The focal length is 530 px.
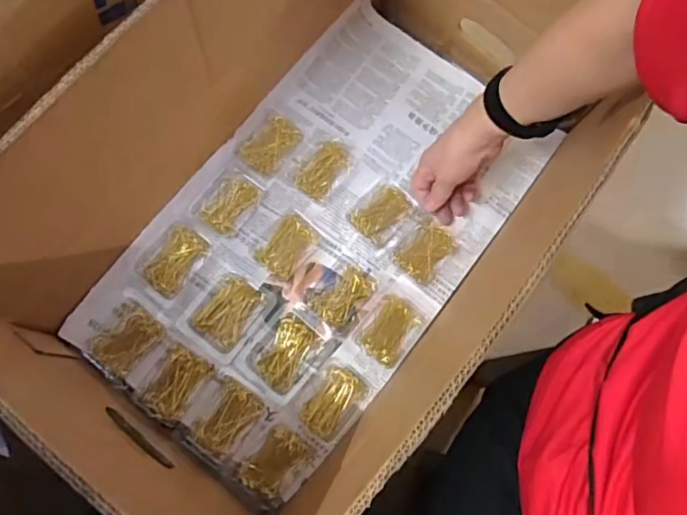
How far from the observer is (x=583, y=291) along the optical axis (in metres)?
1.234

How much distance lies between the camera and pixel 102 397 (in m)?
0.526

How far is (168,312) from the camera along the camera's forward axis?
22.88 inches

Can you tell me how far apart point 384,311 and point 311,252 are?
0.112 meters

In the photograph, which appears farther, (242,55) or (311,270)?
(311,270)

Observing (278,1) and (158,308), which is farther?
(158,308)

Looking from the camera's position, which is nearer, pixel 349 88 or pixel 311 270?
pixel 311 270

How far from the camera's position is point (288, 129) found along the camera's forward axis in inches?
25.29

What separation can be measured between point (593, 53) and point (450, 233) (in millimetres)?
295

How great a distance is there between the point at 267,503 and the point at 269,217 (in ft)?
1.046

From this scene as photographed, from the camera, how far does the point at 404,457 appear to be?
12.57 inches

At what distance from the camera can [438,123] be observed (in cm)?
67.5

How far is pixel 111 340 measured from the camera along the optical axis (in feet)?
1.854

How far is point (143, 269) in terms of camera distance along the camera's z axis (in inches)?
23.13

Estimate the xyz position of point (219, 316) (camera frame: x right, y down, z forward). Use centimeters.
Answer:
(-13.5, 6.5, 57.5)

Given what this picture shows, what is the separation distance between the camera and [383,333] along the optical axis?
589 millimetres

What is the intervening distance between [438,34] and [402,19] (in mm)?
52

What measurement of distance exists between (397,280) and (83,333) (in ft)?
1.158

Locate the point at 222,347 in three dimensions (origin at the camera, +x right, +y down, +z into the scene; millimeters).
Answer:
(-132, 98, 573)

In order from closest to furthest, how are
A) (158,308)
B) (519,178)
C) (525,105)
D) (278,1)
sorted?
(525,105) → (278,1) → (158,308) → (519,178)

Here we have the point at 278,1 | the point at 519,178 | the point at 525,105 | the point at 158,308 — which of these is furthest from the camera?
the point at 519,178

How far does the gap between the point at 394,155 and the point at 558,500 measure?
1.399 ft

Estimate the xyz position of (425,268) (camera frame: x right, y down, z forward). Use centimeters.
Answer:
(9.5, 1.3, 61.4)
